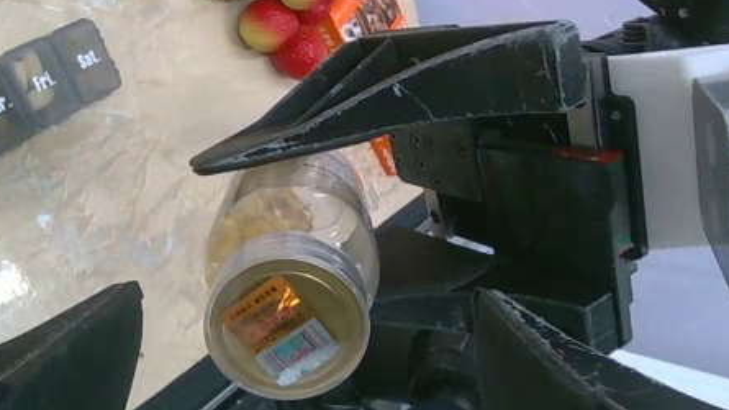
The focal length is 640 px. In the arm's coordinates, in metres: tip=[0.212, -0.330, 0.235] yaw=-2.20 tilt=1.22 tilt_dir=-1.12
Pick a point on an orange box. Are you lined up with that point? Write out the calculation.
Orange box: at (353, 20)
Where the gripper would land if lowered vertically: (302, 299)
Gap right in the picture ≈ 0.284 m
Gap up in the picture ≈ 0.213 m
Picture right, in the arm's axes = (cos(yaw), sin(yaw)) = (cos(-2.20), sin(-2.20)) = (-0.589, -0.808)
Picture up, in the arm's axes = (-sin(yaw), cos(yaw)) = (0.808, -0.589)
Move = gap right · picture right + gap up · picture up = 0.284 · (-0.589, -0.808) + 0.213 · (0.808, -0.589) = (0.005, -0.355) m
Target = tip + move = (0.212, -0.330) + (0.005, -0.355) = (0.217, -0.685) m
Length of the move = √(0.005² + (-0.355)²) = 0.355 m
Lined up (within 0.02 m)? 0.355 ≥ 0.02, so no
